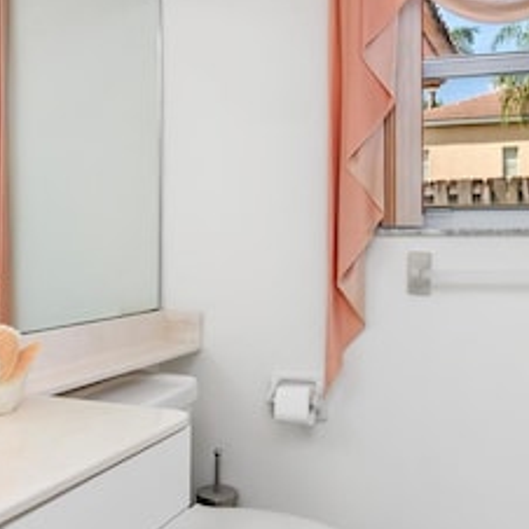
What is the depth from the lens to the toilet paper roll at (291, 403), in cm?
214.5
